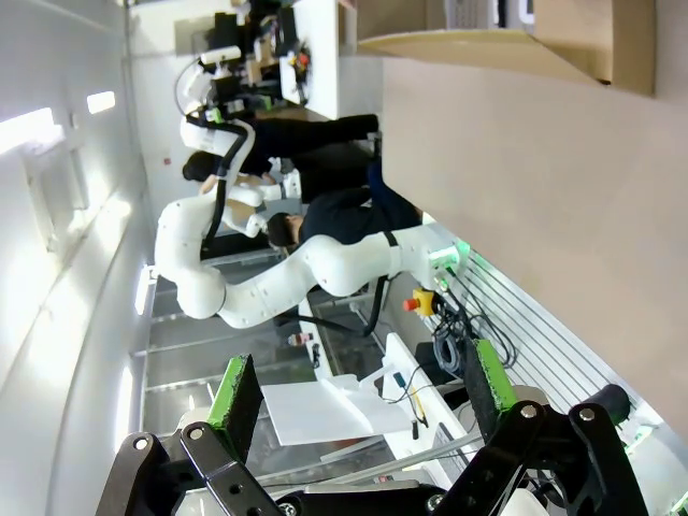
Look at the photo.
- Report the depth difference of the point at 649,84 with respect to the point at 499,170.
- About -31.4 centimetres.
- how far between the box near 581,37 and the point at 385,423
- About 97.4 centimetres.
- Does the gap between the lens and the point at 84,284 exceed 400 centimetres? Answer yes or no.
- No.
